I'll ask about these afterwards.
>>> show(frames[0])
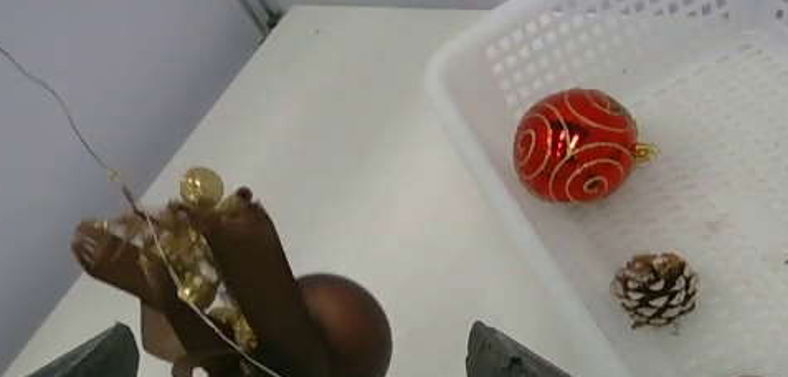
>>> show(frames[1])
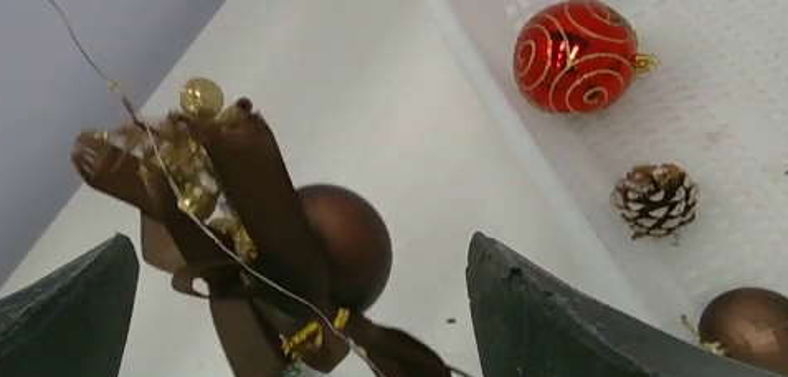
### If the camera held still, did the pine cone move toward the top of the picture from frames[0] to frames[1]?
Yes.

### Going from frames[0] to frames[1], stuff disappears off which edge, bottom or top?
Top.

